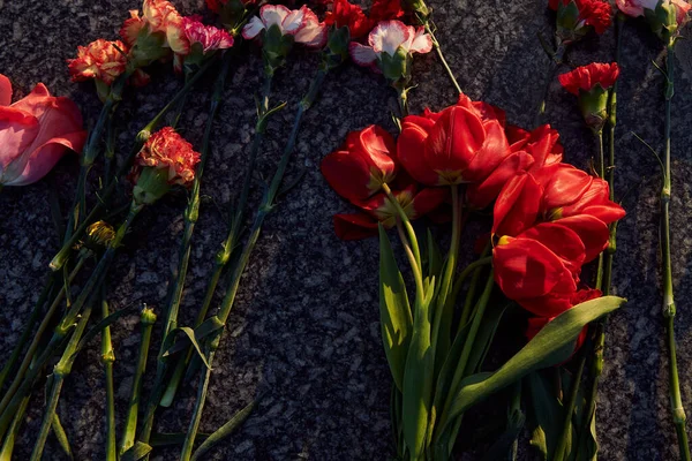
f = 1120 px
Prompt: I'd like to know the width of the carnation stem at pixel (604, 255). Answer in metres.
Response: approximately 0.005 metres

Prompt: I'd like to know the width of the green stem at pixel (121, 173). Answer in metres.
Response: approximately 0.005 metres

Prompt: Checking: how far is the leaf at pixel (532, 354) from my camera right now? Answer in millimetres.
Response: approximately 763 millimetres

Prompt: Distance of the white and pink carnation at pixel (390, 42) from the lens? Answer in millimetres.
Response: approximately 837 millimetres

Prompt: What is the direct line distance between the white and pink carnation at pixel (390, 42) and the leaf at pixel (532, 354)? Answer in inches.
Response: approximately 10.0 inches

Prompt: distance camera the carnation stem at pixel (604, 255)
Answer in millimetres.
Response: approximately 836 millimetres

